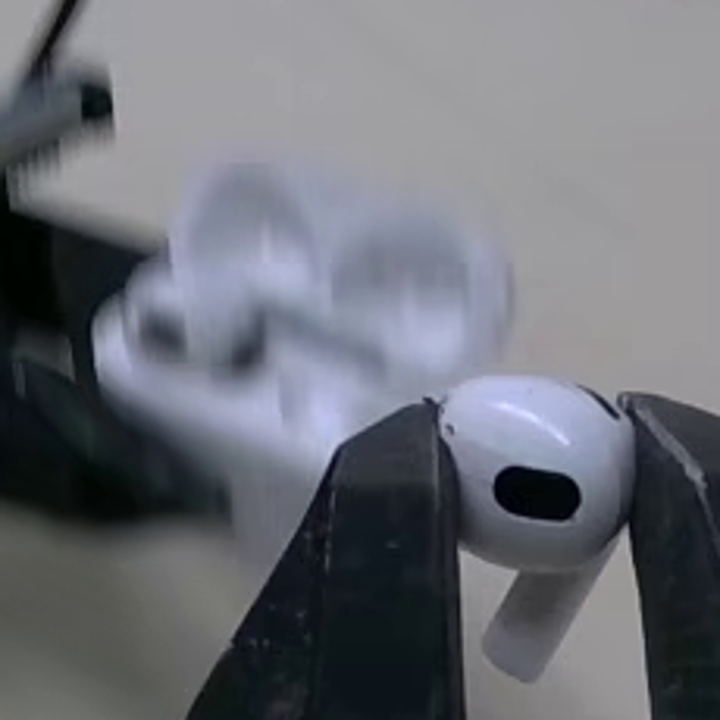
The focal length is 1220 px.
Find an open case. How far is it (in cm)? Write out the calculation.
Pixel: (292, 330)
Edges: (180, 448), (411, 201)
Apparent size = sqrt((411 - 180)**2 + (448 - 201)**2) = 338 px
True size ~ 4.5 cm
Distance from the camera = focal length * true size / apparent size = 1220 * 4.5 / 338 = 16.2 cm
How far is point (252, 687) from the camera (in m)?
0.067
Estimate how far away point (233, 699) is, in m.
0.066
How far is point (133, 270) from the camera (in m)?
0.205
